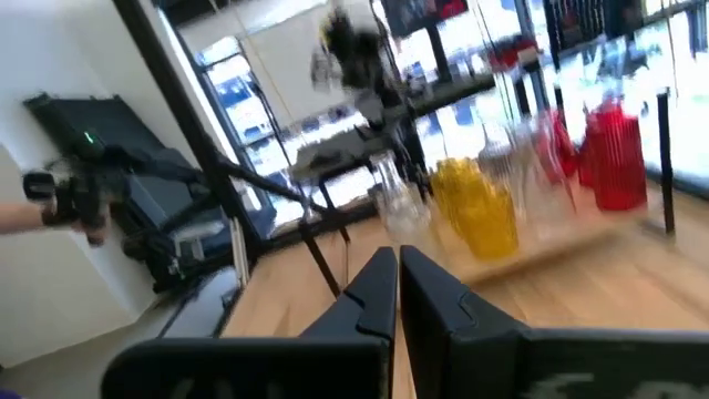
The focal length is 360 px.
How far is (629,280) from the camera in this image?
0.392 meters

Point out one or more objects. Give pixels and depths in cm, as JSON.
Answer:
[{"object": "vases", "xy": [476, 205], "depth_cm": 42.3}]

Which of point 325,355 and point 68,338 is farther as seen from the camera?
point 68,338

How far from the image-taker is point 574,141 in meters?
0.496

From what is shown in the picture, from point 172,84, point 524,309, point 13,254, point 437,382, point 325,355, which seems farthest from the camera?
point 13,254

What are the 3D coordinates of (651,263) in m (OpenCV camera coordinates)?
(0.328, 0.072, 0.402)

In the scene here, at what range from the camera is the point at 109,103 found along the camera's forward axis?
2.499 metres

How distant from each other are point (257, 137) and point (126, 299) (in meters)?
1.612

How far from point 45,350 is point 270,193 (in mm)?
2676

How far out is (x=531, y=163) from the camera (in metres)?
0.417

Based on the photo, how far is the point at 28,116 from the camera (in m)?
2.102

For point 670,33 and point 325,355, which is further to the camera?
point 670,33

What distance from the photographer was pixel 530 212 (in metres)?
0.453

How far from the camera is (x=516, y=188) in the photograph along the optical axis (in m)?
0.506

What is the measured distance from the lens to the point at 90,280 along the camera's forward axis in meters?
2.272

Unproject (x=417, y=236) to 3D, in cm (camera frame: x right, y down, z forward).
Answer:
(6.9, 4.6, 44.6)

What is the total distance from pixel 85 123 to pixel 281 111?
53.27 inches

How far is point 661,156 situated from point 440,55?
4.512 ft
